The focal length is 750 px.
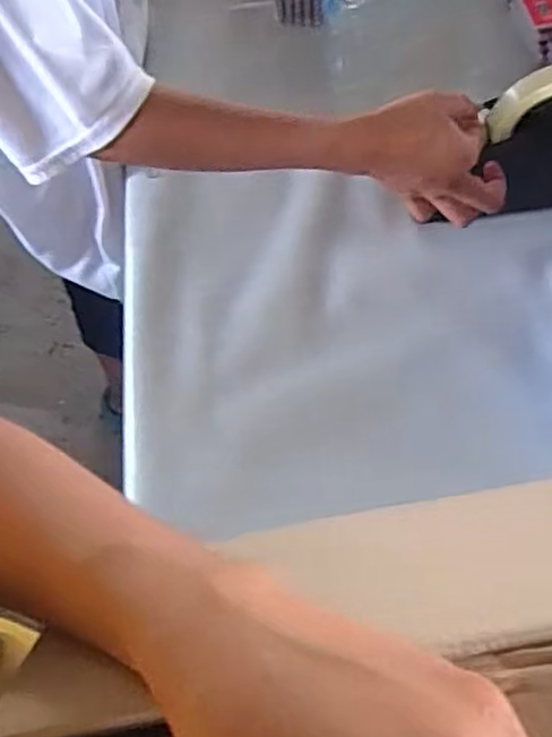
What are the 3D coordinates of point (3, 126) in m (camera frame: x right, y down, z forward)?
(-0.224, -0.200, 0.601)

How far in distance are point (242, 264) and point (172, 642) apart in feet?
1.683

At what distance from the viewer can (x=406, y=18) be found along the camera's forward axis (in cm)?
87.7

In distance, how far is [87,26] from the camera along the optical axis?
22.19 inches

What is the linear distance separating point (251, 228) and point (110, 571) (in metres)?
0.508

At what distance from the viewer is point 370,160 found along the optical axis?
0.575 metres

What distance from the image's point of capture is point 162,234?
731 millimetres

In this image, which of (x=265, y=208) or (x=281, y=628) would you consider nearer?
(x=281, y=628)

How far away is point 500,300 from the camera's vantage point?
2.148 feet

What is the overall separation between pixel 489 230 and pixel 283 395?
0.252m

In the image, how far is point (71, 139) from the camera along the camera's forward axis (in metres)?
0.589

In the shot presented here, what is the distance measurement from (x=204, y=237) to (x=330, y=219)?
12.4 cm

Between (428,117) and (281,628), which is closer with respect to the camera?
(281,628)

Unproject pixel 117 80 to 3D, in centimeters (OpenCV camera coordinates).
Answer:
(-11.8, -21.3, 54.0)

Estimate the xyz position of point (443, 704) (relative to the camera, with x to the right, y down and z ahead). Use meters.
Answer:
(0.041, 0.082, 0.192)

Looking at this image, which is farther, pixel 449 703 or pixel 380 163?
pixel 380 163

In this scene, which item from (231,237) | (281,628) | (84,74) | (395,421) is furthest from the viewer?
(231,237)

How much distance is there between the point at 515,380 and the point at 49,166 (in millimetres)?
426

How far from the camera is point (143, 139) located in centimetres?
57.6

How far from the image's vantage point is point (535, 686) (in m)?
0.242

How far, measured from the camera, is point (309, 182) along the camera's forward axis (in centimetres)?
71.0

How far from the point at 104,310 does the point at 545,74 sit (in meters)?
1.031

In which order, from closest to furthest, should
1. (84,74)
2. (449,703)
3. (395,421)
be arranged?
(449,703) < (84,74) < (395,421)
